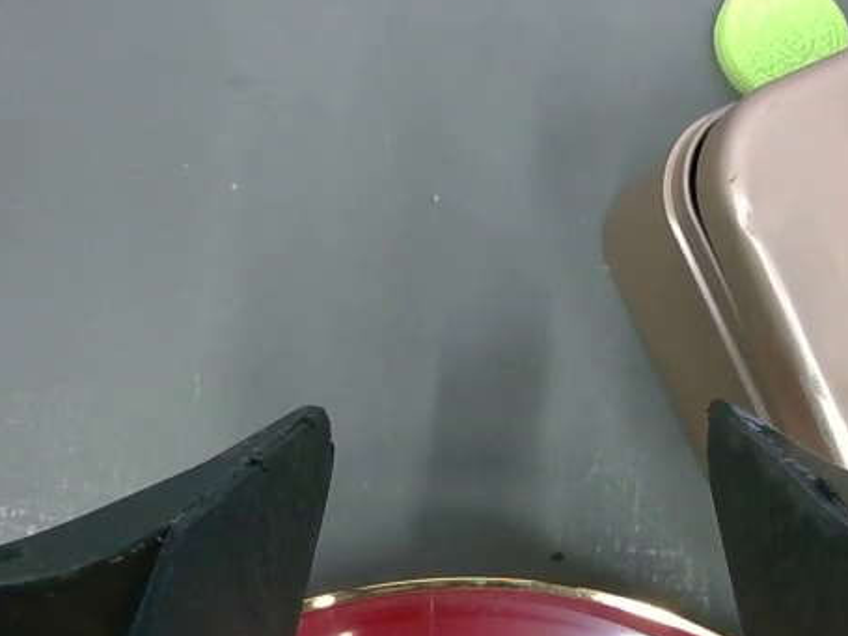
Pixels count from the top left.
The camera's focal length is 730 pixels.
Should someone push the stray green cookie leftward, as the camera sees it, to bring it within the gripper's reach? yes
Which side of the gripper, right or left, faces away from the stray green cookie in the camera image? left
